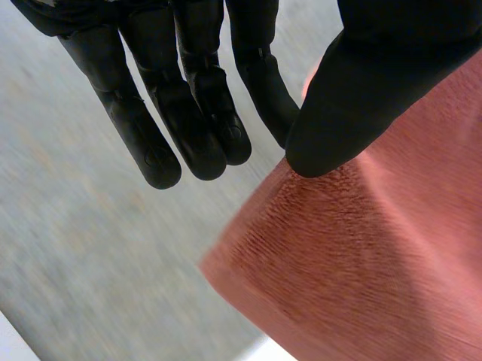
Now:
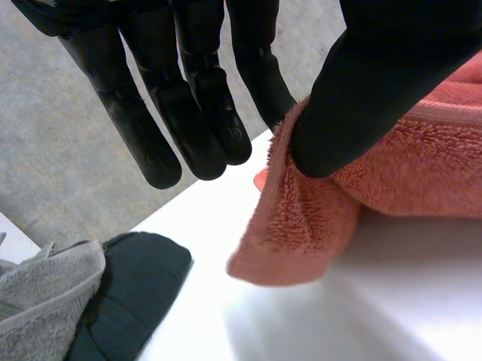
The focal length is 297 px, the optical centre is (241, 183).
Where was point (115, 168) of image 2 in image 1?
[179, 333]
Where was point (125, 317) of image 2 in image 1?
out of view
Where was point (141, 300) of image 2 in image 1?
out of view
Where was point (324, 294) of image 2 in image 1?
out of view
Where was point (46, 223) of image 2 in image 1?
out of view
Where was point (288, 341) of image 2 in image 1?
out of view
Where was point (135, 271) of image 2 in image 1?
out of view
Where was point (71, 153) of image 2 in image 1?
[137, 320]
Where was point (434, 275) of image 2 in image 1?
out of view
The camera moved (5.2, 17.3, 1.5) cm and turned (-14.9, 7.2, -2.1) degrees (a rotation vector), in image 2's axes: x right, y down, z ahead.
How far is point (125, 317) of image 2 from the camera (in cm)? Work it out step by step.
Match in image 1: out of view, so can't triangulate
Depth by eye ~ 26.9 cm
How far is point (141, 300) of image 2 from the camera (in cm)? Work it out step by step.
Match in image 1: out of view, so can't triangulate
Depth by eye ~ 28.7 cm
